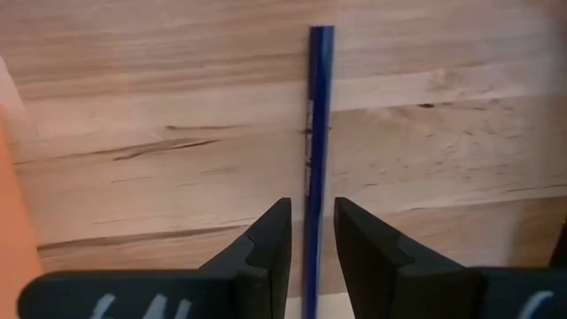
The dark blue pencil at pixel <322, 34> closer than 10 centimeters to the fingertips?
yes
